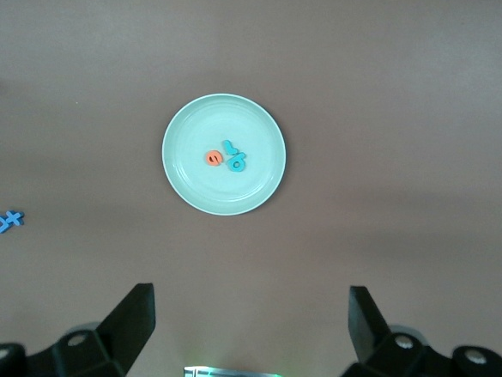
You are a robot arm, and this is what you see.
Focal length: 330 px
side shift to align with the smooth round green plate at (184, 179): 14 centimeters left
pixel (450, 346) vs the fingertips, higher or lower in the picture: lower
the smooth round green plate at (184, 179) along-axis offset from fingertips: 40 centimeters
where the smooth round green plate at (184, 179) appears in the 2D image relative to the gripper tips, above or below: above
